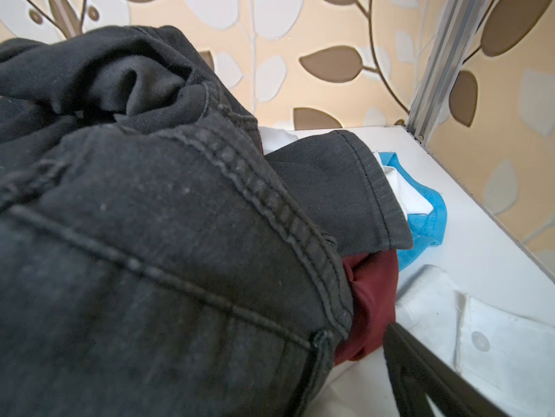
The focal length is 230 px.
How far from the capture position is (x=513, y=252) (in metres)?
0.244

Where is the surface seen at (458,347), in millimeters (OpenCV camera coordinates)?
(132, 95, 180)

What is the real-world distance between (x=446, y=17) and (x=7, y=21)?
636 mm

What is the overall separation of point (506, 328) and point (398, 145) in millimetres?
267

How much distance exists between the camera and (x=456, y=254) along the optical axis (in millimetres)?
241

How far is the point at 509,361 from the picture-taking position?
0.175 m

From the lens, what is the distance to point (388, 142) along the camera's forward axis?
15.47 inches

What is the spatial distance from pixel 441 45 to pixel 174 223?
0.494 meters

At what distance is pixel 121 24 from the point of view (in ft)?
1.102

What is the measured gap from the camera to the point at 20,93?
0.102 meters

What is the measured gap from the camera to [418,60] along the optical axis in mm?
406

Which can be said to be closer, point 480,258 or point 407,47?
point 480,258

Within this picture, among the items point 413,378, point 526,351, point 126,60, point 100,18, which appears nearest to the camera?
point 413,378

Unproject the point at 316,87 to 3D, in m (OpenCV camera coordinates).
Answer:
(0.068, -0.203, 0.417)

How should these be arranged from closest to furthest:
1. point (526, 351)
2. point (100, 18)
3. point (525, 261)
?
point (526, 351)
point (525, 261)
point (100, 18)

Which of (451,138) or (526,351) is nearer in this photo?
(526,351)

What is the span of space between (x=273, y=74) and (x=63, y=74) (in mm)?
351

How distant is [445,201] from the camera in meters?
0.295

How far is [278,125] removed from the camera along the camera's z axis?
45.2 centimetres

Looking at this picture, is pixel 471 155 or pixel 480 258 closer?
pixel 480 258

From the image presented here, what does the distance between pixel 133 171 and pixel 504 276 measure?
0.990ft

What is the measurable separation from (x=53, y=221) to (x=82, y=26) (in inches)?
17.52

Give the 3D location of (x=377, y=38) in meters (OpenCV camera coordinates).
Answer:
(0.161, -0.256, 0.379)
